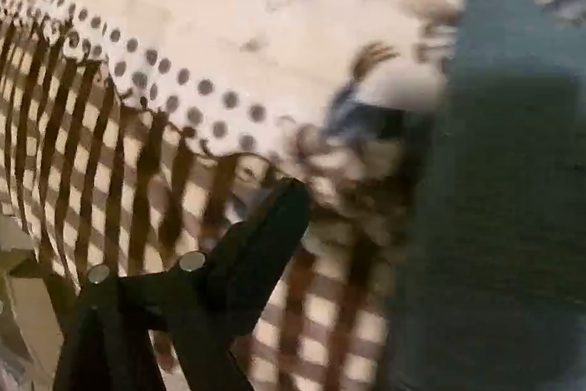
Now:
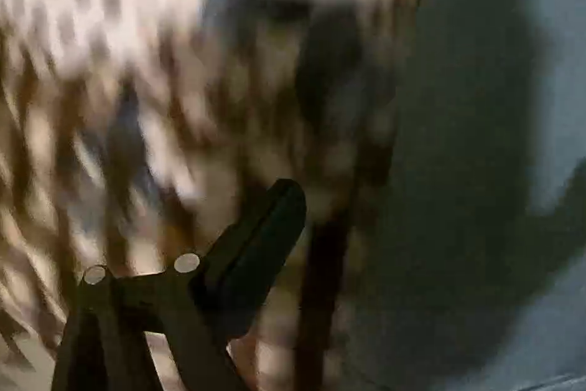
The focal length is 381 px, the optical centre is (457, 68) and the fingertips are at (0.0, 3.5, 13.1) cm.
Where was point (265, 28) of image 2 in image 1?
[374, 129]
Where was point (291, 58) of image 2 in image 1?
[397, 154]
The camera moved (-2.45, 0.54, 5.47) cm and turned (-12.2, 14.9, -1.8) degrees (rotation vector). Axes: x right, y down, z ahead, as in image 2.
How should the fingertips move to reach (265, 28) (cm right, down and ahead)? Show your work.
In image 1: (374, 129)
Lens distortion: too large to triangulate
Depth by eye ≈ 12.0 cm
Right of the camera ≈ -6.7 cm
Down from the camera ≈ -1.4 cm
From the fingertips = (right, down, depth) - fingertips = (-6.7, -1.4, 12.0) - (0.0, 3.5, 13.1) = (-6.7, -4.9, -1.1) cm
If I closed now, would that point be between the fingertips? no
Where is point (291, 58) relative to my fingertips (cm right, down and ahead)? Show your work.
In image 1: (397, 154)
Lens distortion: too large to triangulate
Depth by eye ≈ 12.3 cm
Right of the camera ≈ -5.8 cm
Down from the camera ≈ -0.4 cm
From the fingertips = (right, down, depth) - fingertips = (-5.8, -0.4, 12.3) - (0.0, 3.5, 13.1) = (-5.8, -3.9, -0.8) cm
If I closed now, would that point be between the fingertips? no
